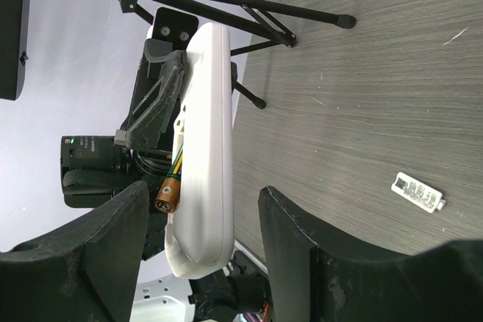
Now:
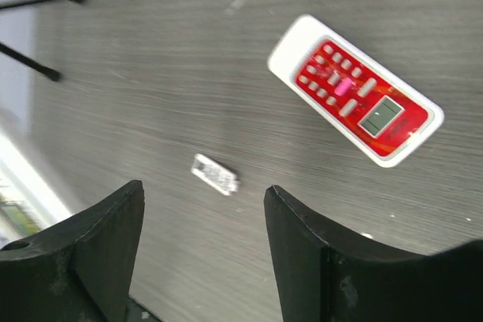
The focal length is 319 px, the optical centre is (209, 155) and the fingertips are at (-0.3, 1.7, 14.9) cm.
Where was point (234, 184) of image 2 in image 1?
[440, 202]
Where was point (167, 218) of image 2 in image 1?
[357, 230]
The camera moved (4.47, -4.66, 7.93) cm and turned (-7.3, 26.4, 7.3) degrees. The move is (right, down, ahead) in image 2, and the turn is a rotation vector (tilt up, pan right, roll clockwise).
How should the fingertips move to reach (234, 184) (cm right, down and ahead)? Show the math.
Same point in image 1: (440, 202)
Lens distortion: small
Corrected for the turn = (440, 202) rotated by (7.3, -26.4, -7.3) degrees = (263, 140)
Parallax in y = 140 − 184 = -44 px
Pixels from centre = 140 − 155 = -15 px
Depth = (focal length × move down − pixels from centre × move ahead) / parallax = (319 × (-4.66) − (-15) × 7.93) / (-44) = (-1486.54 − (-118.95)) / (-44) = -1367.59 / (-44) = 31.1 cm
Right of the camera = (x − centre x) × depth / focal length = (234 − 209) × 31.1 / 319 = 2.4 cm
Down from the camera = (y − centre y) × depth / focal length = (184 − 155) × 31.1 / 319 = 2.8 cm
From the fingertips = (right, down, depth) − fingertips = (2.4, 2.8, 31.1) − (-0.3, 1.7, 14.9) = (2.7, 1.1, 16.2) cm
Between the fingers? no
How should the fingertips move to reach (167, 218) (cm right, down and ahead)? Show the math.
Same point in image 1: (357, 230)
Lens distortion: small
Corrected for the turn = (357, 230) rotated by (7.3, -26.4, -7.3) degrees = (204, 174)
Parallax in y = 174 − 218 = -44 px
Pixels from centre = 174 − 155 = 19 px
Depth = (focal length × move down − pixels from centre × move ahead) / parallax = (319 × (-4.66) − 19 × 7.93) / (-44) = (-1486.54 − 150.67) / (-44) = -1637.21 / (-44) = 37.2 cm
Right of the camera = (x − centre x) × depth / focal length = (167 − 209) × 37.2 / 319 = -4.9 cm
Down from the camera = (y − centre y) × depth / focal length = (218 − 155) × 37.2 / 319 = 7.3 cm
From the fingertips = (right, down, depth) − fingertips = (-4.9, 7.3, 37.2) − (-0.3, 1.7, 14.9) = (-4.6, 5.6, 22.3) cm
Between the fingers? no
